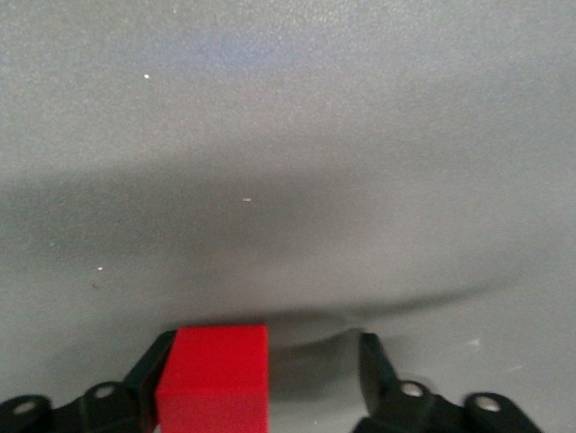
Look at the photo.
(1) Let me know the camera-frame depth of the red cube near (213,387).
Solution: I'd say 4.5 in.
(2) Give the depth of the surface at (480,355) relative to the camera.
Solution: The depth is 6.2 in.
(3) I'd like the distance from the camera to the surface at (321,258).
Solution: Its depth is about 5.5 in.
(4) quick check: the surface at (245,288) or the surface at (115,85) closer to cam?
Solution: Looks like the surface at (115,85).
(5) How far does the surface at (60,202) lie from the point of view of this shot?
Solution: Around 5.0 in.
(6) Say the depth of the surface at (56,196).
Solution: Looks like 4.9 in.
